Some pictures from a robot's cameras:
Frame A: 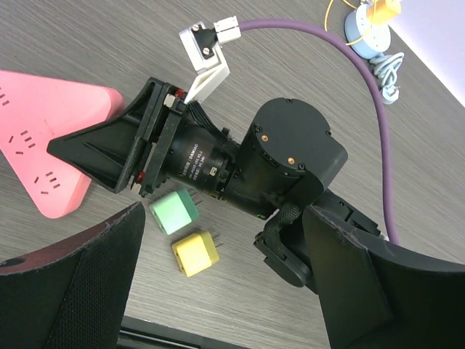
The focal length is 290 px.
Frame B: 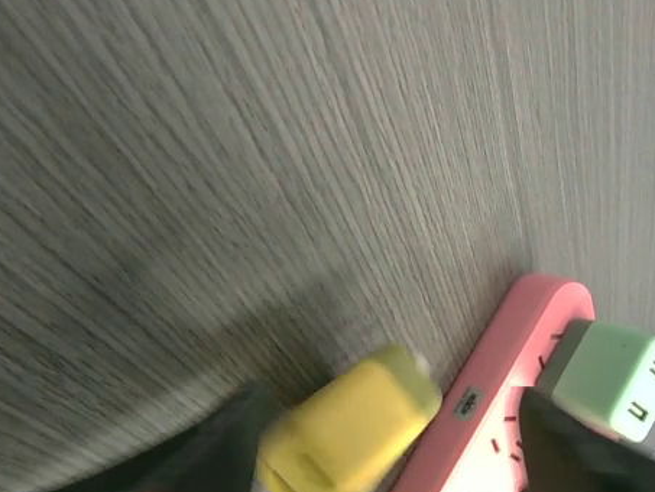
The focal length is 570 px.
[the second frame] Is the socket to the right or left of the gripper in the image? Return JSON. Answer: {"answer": "right"}
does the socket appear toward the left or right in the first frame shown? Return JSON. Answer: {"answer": "left"}
